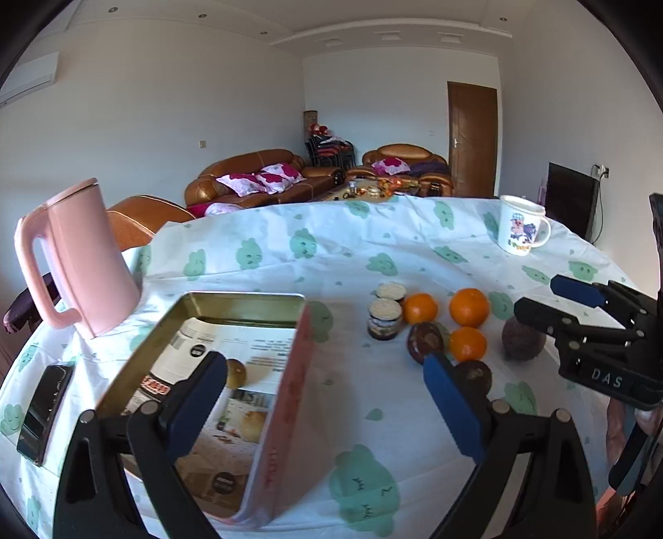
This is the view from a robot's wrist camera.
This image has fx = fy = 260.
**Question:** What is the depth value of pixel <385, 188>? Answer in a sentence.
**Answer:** I'd say 209cm.

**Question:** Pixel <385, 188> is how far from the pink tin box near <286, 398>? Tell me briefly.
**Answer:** Best guess: 221cm.

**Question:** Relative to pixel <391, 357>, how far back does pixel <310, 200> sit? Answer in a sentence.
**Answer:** The gap is 256cm.

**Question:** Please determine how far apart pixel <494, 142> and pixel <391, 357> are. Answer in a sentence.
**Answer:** They're about 471cm apart.

